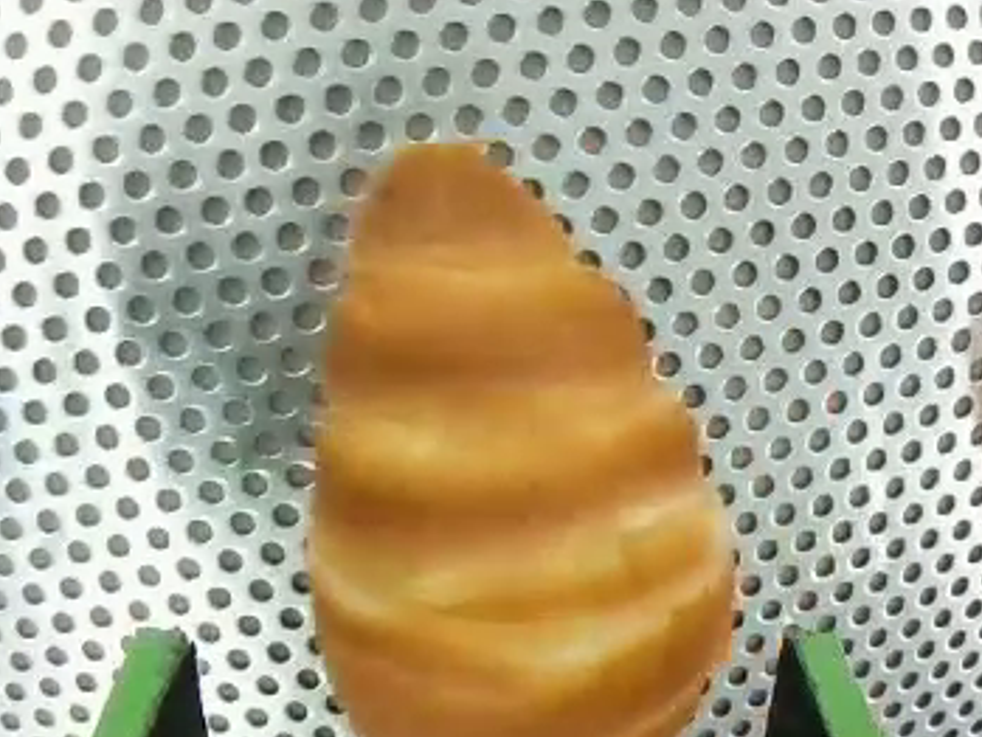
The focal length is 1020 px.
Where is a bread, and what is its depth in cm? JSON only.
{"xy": [519, 535], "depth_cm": 14.0}
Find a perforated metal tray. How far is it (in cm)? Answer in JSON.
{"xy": [12, 108], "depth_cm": 15.6}
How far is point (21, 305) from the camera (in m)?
0.165
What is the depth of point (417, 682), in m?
0.144
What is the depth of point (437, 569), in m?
0.140
